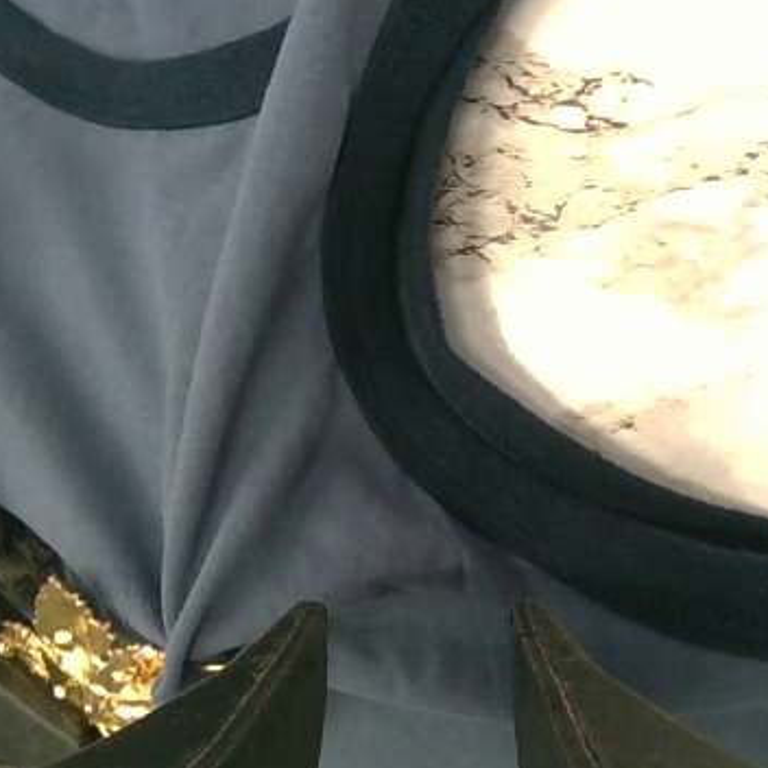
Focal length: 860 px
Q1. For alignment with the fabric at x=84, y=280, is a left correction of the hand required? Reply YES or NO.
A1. YES

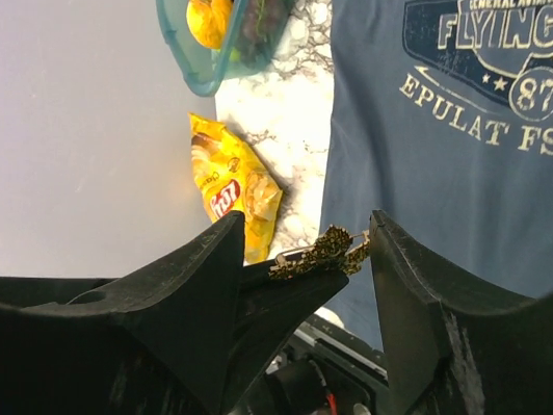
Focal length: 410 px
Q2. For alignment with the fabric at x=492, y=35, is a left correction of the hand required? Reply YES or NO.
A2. NO

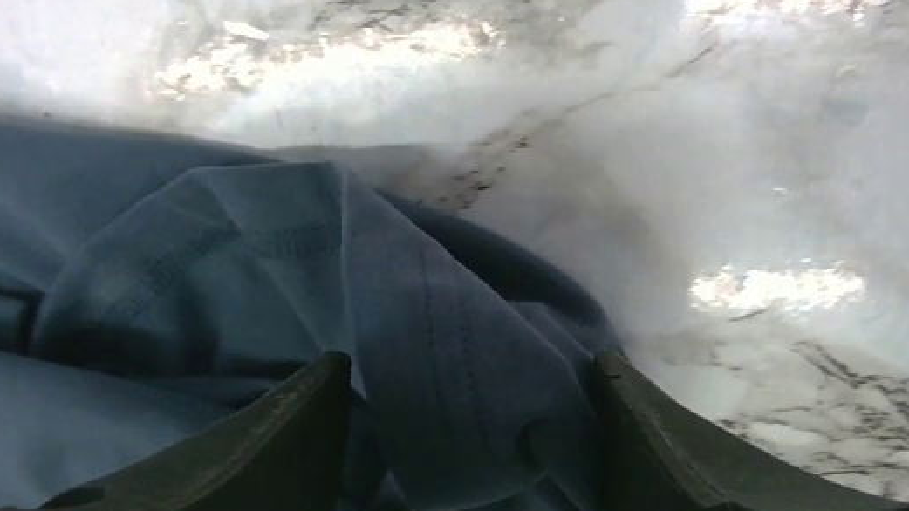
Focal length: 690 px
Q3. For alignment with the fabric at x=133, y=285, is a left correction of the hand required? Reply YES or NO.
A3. YES

